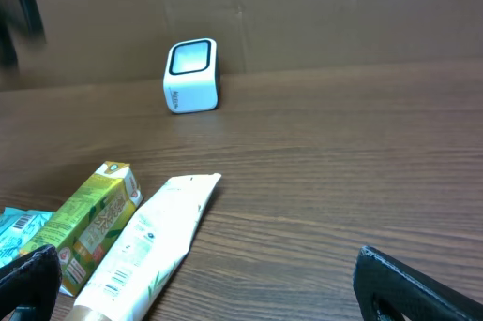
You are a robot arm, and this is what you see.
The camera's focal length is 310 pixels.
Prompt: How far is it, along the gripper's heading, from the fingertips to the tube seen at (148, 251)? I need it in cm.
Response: 13.8 cm

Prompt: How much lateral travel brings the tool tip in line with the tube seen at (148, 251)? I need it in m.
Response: left 0.052 m

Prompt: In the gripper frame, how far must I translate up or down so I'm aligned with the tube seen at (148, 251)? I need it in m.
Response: down 0.123 m

